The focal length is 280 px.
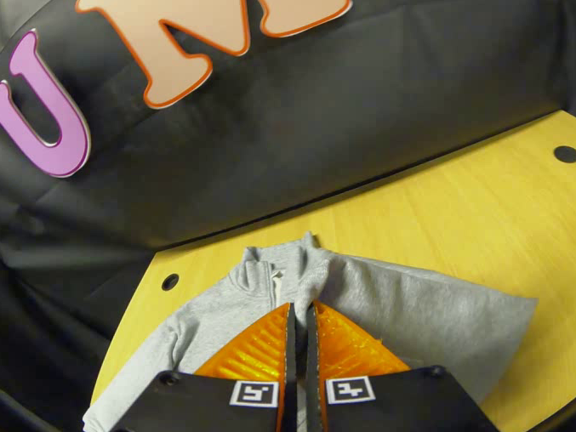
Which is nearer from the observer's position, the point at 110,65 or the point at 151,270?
the point at 110,65

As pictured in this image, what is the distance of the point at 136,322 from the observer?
1.739 ft

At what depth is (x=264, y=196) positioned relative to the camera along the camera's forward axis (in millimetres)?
554

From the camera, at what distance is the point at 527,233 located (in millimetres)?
273

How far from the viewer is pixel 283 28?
0.33 m

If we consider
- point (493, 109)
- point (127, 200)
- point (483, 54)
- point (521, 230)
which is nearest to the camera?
point (521, 230)

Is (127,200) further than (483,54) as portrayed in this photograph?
Yes

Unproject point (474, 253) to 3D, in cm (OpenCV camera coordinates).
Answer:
(25.3, 6.6, 30.9)

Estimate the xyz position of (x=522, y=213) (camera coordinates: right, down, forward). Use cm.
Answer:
(35.1, 0.7, 29.8)

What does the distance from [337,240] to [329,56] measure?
1.156 feet

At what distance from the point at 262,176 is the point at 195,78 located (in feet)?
0.79

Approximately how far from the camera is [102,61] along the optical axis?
12.38 inches

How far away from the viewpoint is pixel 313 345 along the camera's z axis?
0.10 m

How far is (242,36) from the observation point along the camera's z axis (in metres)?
0.34

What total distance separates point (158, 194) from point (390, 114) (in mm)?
490

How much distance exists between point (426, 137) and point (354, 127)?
0.15 meters

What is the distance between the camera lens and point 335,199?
1.848 ft

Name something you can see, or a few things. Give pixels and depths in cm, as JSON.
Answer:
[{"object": "yellow wooden table", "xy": [516, 232], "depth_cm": 28.7}, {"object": "grey zip-neck garment", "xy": [227, 314], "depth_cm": 43.3}]
